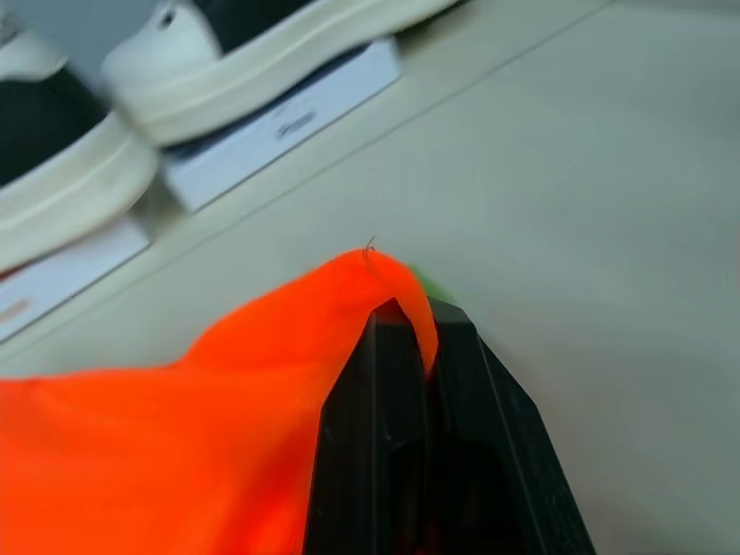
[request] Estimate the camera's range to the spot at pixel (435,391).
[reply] 65 millimetres.
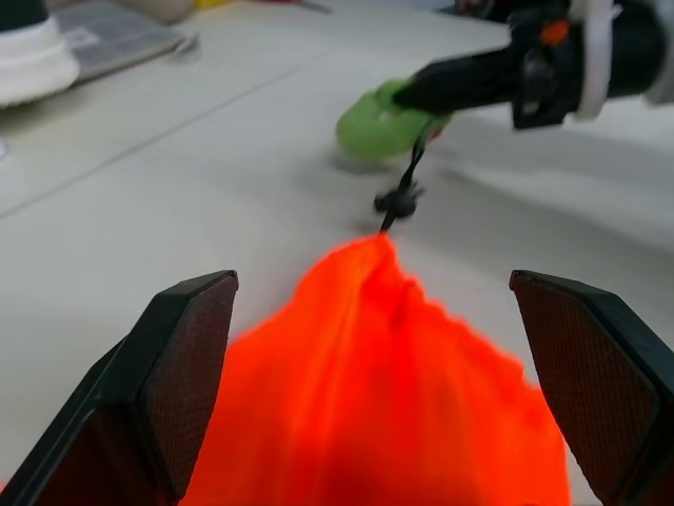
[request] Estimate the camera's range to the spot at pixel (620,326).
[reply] 69 millimetres.
